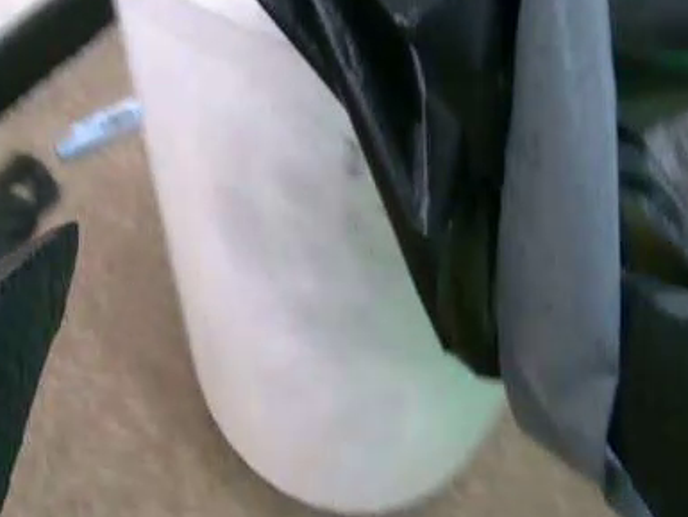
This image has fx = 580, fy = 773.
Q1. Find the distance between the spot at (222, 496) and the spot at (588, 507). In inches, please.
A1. 8.8 inches

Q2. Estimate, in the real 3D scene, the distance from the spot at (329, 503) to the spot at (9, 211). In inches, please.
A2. 12.1 inches

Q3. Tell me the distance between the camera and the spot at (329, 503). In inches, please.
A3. 13.3 inches

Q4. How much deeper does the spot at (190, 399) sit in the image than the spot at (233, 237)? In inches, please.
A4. 6.6 inches

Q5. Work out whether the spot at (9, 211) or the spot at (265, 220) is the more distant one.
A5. the spot at (9, 211)

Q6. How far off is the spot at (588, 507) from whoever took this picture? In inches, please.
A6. 14.9 inches

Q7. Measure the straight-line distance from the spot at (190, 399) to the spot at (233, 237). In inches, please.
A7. 7.7 inches

